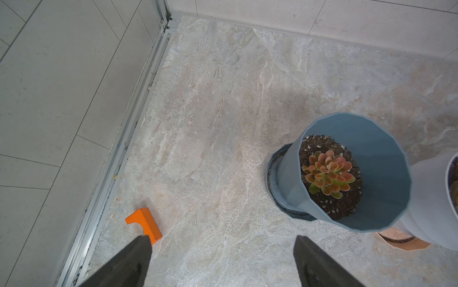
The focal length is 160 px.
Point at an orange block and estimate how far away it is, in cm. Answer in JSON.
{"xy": [146, 222], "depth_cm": 26.8}
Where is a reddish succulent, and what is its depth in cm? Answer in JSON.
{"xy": [328, 174], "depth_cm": 22.4}
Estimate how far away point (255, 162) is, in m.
0.33
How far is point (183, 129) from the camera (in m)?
0.34
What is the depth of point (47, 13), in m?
0.22
